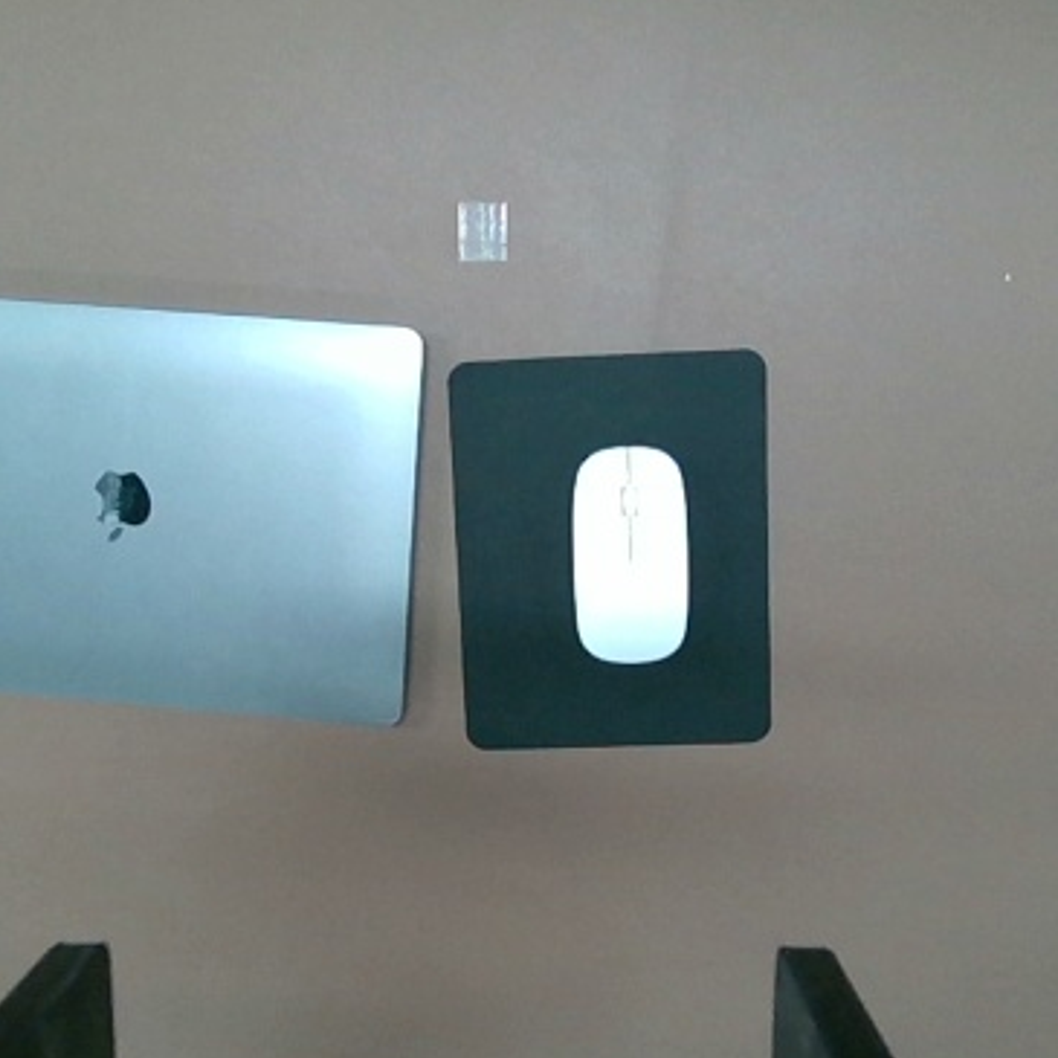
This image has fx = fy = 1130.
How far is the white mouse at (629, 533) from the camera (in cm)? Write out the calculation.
Real size: about 11.3 cm
Edges: (627, 447), (634, 661)
Size in pixels = sqrt((634 - 627)^2 + (661 - 447)^2) = 214 px
Depth = focal length * real size / size in pixels = 1130 * 11.3 / 214 = 59.7 cm
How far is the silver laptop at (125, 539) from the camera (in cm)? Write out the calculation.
Real size: about 20.8 cm
Edges: (114, 700), (141, 312)
Size in pixels = sqrt((141 - 114)^2 + (700 - 312)^2) = 389 px
Depth = focal length * real size / size in pixels = 1130 * 20.8 / 389 = 60.4 cm
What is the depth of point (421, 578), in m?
0.600
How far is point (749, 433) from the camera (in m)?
0.579
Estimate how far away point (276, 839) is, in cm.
62.5
